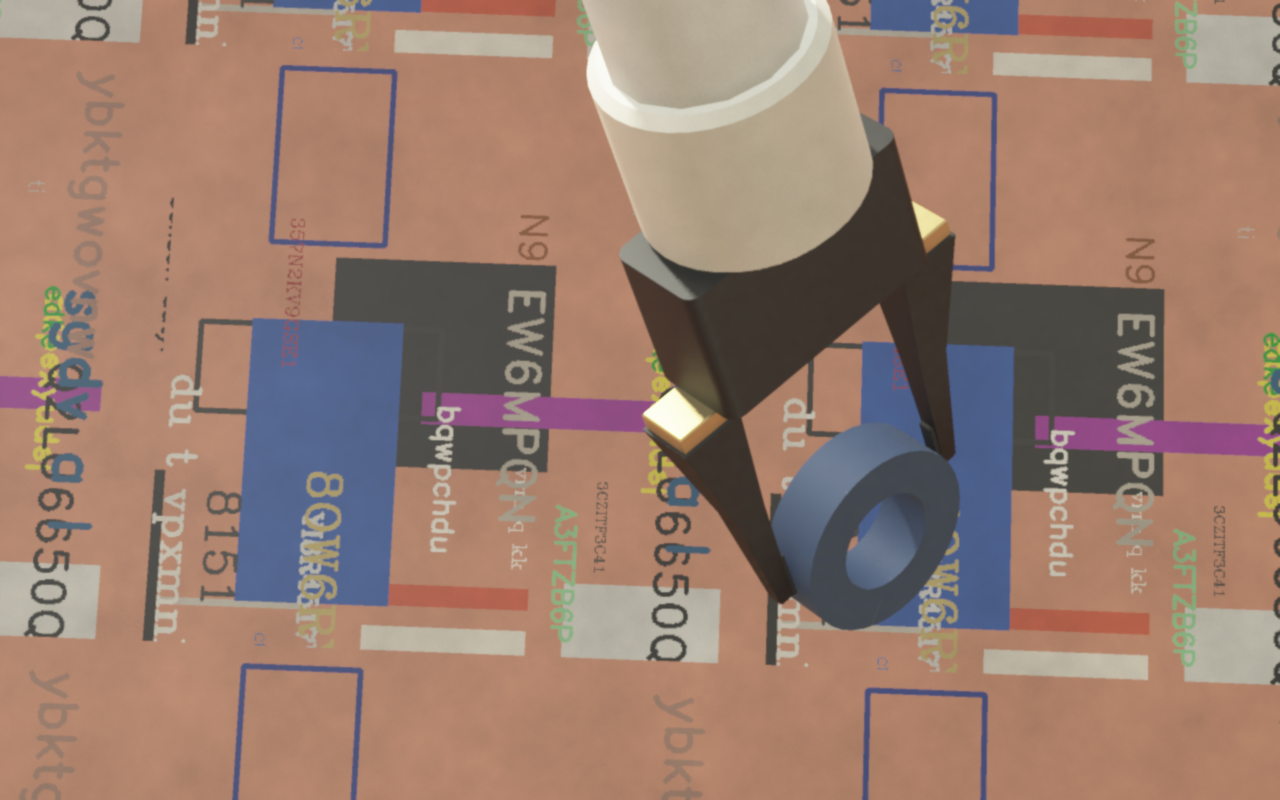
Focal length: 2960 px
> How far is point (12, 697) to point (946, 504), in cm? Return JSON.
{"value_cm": 97.6}
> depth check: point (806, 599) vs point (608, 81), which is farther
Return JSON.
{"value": "point (806, 599)"}
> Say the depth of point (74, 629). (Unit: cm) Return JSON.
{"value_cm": 174.2}
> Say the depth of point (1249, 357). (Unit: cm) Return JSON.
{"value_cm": 177.6}
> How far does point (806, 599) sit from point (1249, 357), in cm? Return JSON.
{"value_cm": 96.6}
